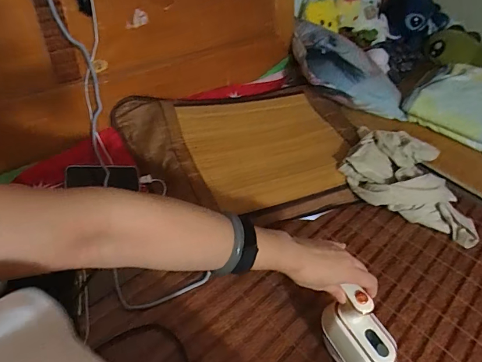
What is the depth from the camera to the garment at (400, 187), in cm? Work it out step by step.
Opposite edges: (338, 168), (479, 238)
Physical size across the view ≈ 38.4 cm
Size in pixels = √((479 - 338)² + (238 - 168)²) = 157 px
Focal length ≈ 370 px
Depth = focal length × physical size / size in pixels = 370 × 38.4 / 157 = 90.5 cm
